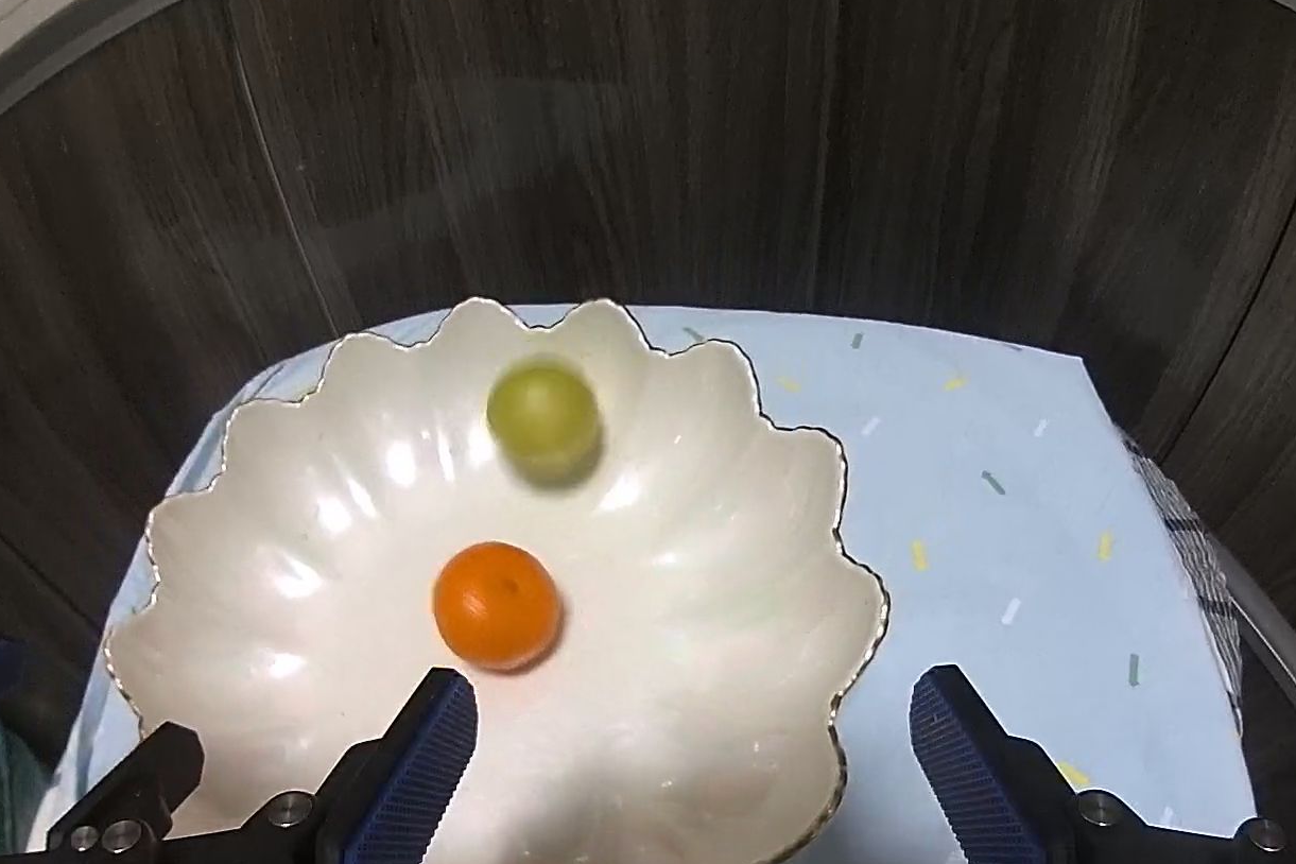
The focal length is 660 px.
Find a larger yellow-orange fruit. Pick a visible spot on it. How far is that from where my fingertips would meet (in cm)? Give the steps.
Where the fingertips would meet: pixel (697, 675), depth ≈ 12.9 cm
Larger yellow-orange fruit: pixel (497, 600), depth ≈ 22.1 cm
Ahead = object depth - fingertip depth = 22.1 - 12.9 = 9.2 cm
Right of the fingertips ≈ -7.0 cm
Down from the fingertips ≈ 0.0 cm
Straight-line distance = √(ahead² + right² + down²) = √(9.2² + (-7.0)² + 0.0²) = 11.6 cm
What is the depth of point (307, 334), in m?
0.415
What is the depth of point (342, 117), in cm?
32.2
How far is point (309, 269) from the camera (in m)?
0.383
